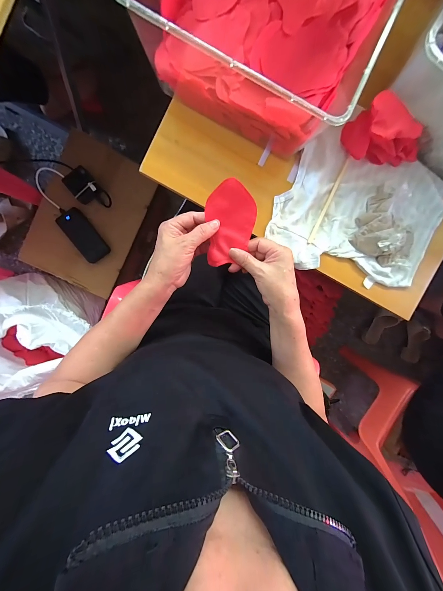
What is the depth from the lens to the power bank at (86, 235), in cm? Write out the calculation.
Opposite edges: (62, 210), (102, 259)
Real size parallel to the image plane ≈ 18.9 cm
Size in the image = sqrt((102 - 62)^2 + (259 - 210)^2) = 63 px
Focal length ≈ 230 px
Depth = focal length * real size / size in the image = 230 * 18.9 / 63 = 69.0 cm
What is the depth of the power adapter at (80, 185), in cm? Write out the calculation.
Opposite edges: (70, 171), (93, 200)
Real size parallel to the image plane ≈ 10.5 cm
Size in the image = sqrt((93 - 70)^2 + (200 - 171)^2) = 37 px
Depth = focal length * real size / size in the image = 230 * 10.5 / 37 = 65.3 cm
